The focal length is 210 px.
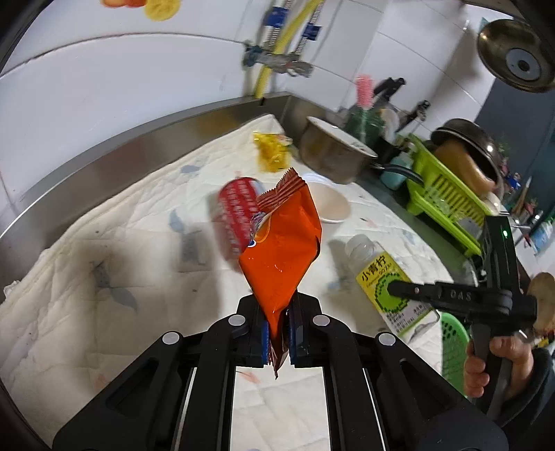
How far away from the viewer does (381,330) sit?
24.0cm

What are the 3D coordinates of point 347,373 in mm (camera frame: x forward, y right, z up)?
(48, 19, -43)

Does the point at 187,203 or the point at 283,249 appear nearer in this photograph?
the point at 283,249

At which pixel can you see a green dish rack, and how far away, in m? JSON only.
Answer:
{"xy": [447, 197], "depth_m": 0.458}

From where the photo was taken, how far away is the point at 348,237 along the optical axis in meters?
0.348

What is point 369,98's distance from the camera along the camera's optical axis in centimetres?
48.7

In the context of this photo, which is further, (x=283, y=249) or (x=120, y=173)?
(x=120, y=173)

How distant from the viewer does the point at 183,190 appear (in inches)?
11.04

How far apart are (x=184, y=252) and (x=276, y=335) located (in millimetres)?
184

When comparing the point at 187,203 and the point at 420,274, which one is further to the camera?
the point at 420,274

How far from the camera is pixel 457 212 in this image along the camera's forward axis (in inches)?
18.43

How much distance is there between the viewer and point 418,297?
0.173 m

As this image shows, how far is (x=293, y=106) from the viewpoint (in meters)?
0.545

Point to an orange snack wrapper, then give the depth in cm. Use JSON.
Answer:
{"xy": [283, 249], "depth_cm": 9.6}

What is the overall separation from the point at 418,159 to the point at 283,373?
0.608 meters

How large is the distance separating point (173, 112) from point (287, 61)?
0.197 m

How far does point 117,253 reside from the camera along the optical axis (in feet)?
0.614

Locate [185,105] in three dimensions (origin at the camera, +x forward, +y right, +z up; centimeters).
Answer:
(24.0, -12.8, 16.1)

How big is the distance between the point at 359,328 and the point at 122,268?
28.8 centimetres
